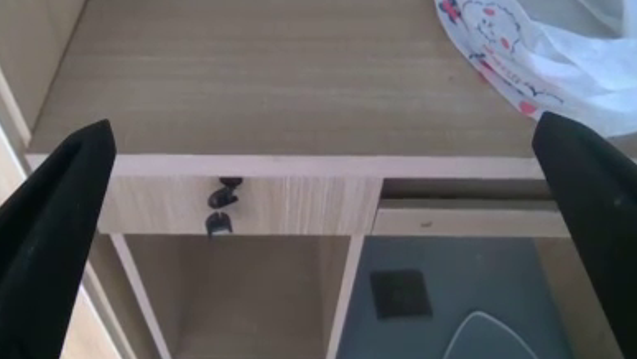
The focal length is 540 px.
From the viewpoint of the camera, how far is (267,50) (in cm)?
52.7

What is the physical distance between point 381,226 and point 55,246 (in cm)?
47.8

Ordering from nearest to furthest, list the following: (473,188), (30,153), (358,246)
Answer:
(30,153) → (473,188) → (358,246)

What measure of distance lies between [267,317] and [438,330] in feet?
1.165

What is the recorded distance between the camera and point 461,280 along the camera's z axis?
114.3 cm

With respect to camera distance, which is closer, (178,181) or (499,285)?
(178,181)

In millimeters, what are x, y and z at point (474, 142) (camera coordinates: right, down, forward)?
(132, -31, 472)

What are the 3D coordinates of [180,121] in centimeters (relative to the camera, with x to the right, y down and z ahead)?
(-12.1, -5.0, 45.9)

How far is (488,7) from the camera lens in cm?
48.7

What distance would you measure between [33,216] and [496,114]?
45.7cm

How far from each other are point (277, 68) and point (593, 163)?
421 millimetres

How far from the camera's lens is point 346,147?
457 millimetres

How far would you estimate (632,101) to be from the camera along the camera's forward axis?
0.444 metres

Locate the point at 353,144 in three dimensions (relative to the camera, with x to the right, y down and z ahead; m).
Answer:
(0.028, -0.029, 0.460)

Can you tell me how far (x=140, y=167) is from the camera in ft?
1.446

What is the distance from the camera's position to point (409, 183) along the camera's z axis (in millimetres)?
528

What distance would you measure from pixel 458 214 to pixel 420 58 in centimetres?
15.8

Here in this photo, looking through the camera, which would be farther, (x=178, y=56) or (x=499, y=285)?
(x=499, y=285)

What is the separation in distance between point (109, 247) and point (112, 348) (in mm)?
195

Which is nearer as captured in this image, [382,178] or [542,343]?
[382,178]

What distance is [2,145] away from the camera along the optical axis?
0.413m

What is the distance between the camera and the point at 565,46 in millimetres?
435

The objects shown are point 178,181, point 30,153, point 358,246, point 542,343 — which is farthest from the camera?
point 542,343
